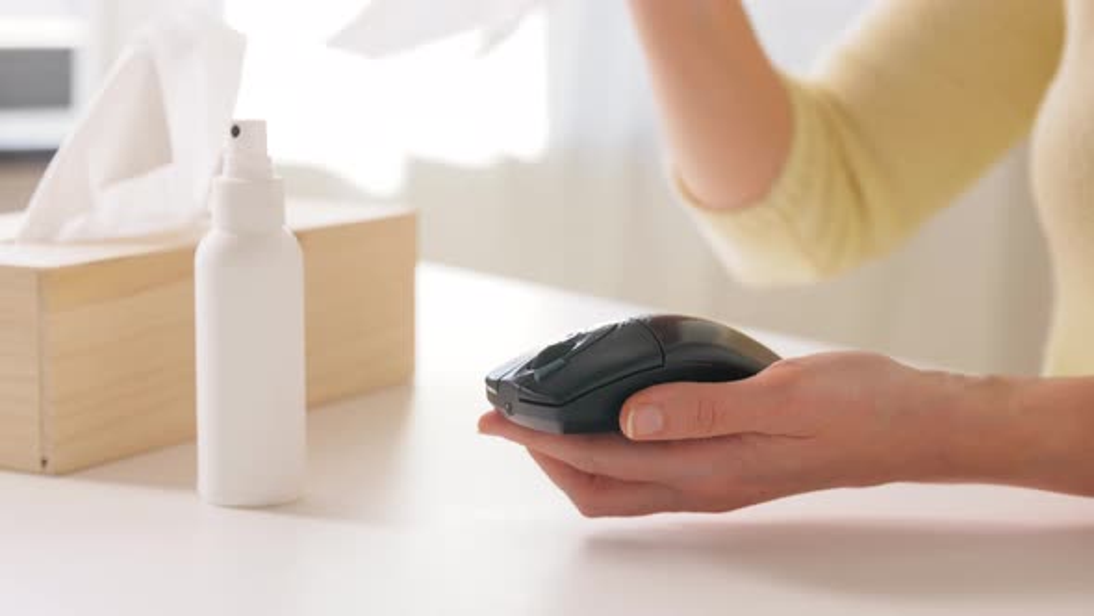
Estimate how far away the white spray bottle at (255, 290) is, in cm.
98.0
